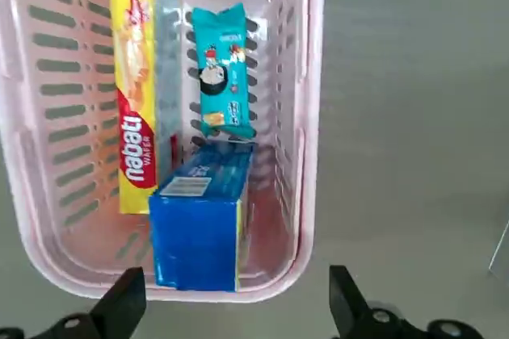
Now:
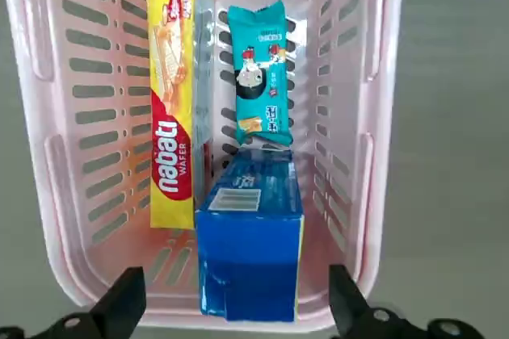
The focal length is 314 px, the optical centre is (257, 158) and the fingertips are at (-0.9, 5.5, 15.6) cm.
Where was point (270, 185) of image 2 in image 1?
[221, 173]
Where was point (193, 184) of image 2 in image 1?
[157, 173]
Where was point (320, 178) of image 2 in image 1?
[278, 168]
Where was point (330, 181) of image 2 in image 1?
[283, 170]
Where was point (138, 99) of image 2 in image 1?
[108, 95]
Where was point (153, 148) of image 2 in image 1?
[120, 141]
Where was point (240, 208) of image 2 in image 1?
[187, 193]
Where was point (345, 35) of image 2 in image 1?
[289, 38]
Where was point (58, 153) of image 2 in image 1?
[29, 146]
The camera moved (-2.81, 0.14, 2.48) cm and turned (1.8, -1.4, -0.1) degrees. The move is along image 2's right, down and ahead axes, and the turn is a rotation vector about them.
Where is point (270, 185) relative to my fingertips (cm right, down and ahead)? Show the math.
In image 1: (221, 173)
Lens distortion: small
Corrected for the turn = (221, 173) rotated by (-1.8, 1.4, 0.1) degrees = (229, 183)
Disparity in x = 229 - 270 = -41 px
Pixels from centre = 229 - 257 = -28 px
Depth = (focal length * move right - pixels from centre * move ahead) / disparity = (314 * (-2.81) - (-28) * 2.48) / (-41) = (-882.34 - (-69.44)) / (-41) = -812.9 / (-41) = 19.8 cm
Right of the camera = (x - centre x) * depth / focal length = (270 - 257) * 19.8 / 314 = 0.8 cm
Down from the camera = (y - centre y) * depth / focal length = (185 - 158) * 19.8 / 314 = 1.7 cm
From the fingertips = (right, down, depth) - fingertips = (0.8, 1.7, 19.8) - (-0.9, 5.5, 15.6) = (1.7, -3.8, 4.2) cm
Is that point where the fingertips would close? no
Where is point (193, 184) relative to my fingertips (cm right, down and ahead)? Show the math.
In image 1: (157, 173)
Lens distortion: small
Corrected for the turn = (157, 173) rotated by (-1.8, 1.4, 0.1) degrees = (165, 183)
Disparity in x = 165 - 193 = -28 px
Pixels from centre = 165 - 257 = -92 px
Depth = (focal length * move right - pixels from centre * move ahead) / disparity = (314 * (-2.81) - (-92) * 2.48) / (-28) = (-882.34 - (-228.16)) / (-28) = -654.18 / (-28) = 23.4 cm
Right of the camera = (x - centre x) * depth / focal length = (193 - 257) * 23.4 / 314 = -4.8 cm
Down from the camera = (y - centre y) * depth / focal length = (184 - 158) * 23.4 / 314 = 1.9 cm
From the fingertips = (right, down, depth) - fingertips = (-4.8, 1.9, 23.4) - (-0.9, 5.5, 15.6) = (-3.9, -3.6, 7.8) cm
Is that point where the fingertips would close? no
